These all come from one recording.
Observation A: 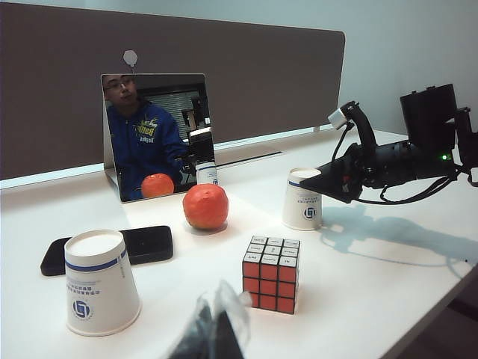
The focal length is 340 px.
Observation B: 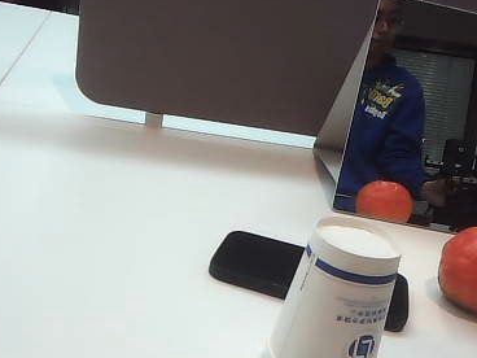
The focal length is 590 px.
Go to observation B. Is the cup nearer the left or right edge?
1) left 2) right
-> 2
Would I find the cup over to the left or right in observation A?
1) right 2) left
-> 2
